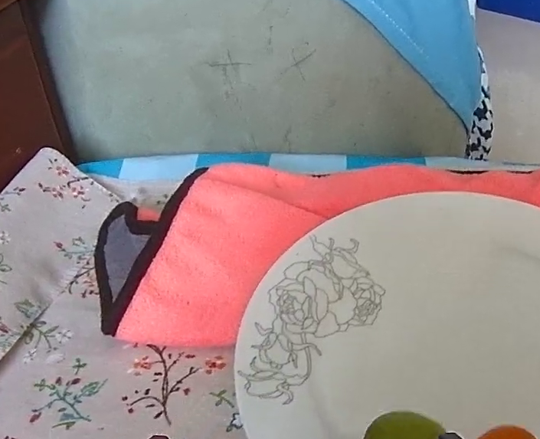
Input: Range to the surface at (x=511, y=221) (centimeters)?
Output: 29
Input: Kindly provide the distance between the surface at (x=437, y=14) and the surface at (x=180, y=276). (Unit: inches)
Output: 9
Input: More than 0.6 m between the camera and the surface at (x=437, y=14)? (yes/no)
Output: No
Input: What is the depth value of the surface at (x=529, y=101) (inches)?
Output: 46
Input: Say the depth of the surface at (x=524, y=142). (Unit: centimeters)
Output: 103
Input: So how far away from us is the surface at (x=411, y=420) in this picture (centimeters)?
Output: 19
